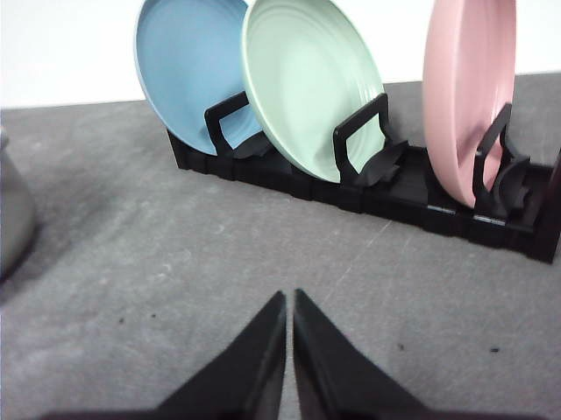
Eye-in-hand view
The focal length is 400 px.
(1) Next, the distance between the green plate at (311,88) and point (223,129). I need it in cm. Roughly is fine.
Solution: About 12 cm, straight-line.
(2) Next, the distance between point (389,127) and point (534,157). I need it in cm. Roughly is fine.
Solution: About 15 cm, straight-line.
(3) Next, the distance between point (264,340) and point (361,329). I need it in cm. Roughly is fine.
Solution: About 18 cm, straight-line.
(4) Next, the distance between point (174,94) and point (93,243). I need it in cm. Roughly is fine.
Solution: About 18 cm, straight-line.
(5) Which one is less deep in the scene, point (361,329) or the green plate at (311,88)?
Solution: The closer one is point (361,329).
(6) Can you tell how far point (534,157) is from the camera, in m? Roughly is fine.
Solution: Somewhere near 0.41 m.
